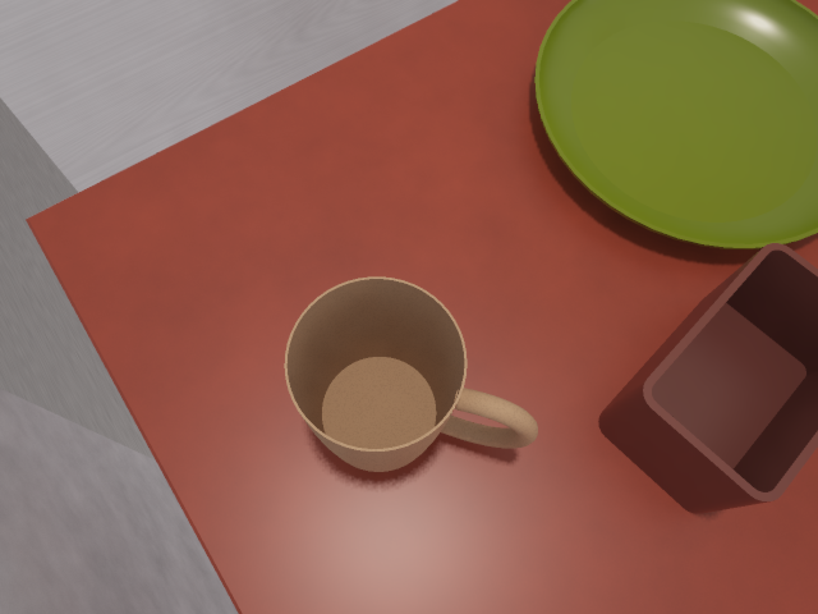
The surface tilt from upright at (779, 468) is 0°.
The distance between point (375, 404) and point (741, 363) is 21 centimeters.
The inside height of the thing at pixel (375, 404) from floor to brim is 9 centimeters.
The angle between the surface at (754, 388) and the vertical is 90°.
